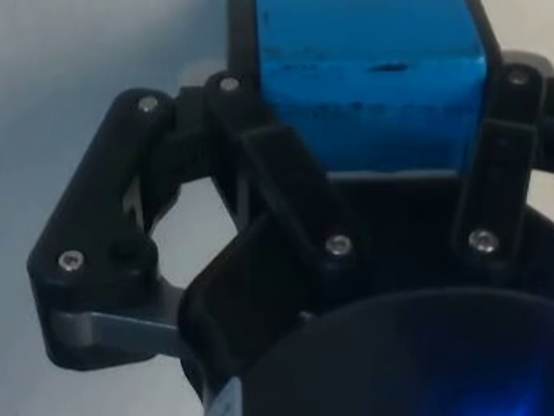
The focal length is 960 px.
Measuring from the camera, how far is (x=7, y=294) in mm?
343

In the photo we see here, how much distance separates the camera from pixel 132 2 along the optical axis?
0.272 metres

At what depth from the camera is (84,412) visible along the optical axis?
38.9 cm

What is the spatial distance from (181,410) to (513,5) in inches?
8.21

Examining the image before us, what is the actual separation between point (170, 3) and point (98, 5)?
0.067 feet

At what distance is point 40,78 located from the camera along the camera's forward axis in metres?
0.286

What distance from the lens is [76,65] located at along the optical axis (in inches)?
11.18

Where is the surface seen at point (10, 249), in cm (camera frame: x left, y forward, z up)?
(9.2, 32.9, -1.4)

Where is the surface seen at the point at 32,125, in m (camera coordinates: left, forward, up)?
(0.076, 0.296, 0.026)

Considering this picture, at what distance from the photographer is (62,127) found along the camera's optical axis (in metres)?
0.298

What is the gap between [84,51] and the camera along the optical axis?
281 mm

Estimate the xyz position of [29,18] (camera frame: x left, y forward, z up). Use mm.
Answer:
(71, 272, 55)

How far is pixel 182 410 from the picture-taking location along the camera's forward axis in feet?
1.292

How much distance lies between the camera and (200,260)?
34.0cm
